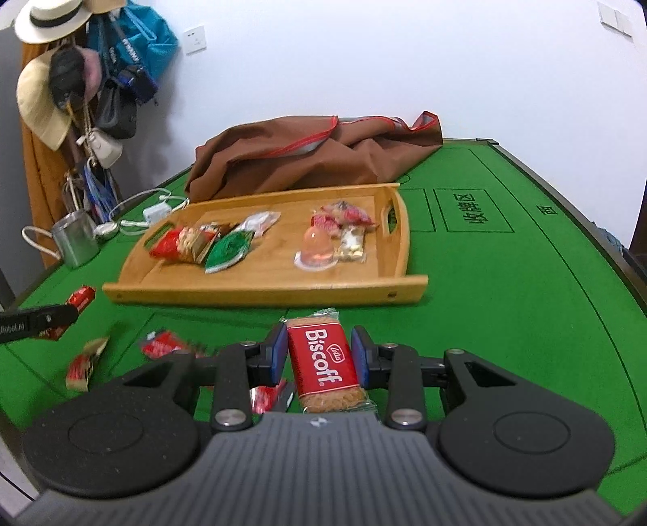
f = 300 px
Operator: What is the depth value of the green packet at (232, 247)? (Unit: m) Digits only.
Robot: 0.343
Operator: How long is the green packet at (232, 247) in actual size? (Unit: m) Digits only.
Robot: 0.073
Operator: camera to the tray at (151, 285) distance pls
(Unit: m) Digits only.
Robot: 0.301
